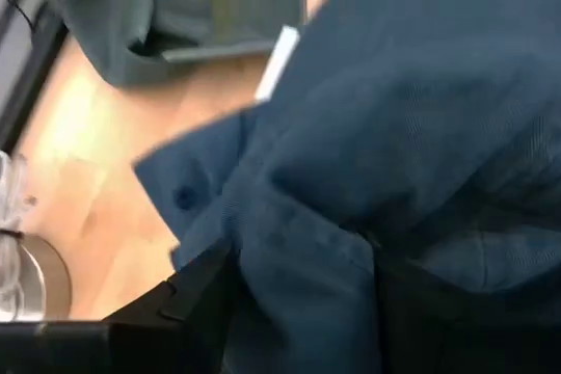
Relative to where the jaws point in the wrist view, the blue hat at (422, 135) is 3.8 centimetres up.
From the hand's current position, the blue hat at (422, 135) is to the right.
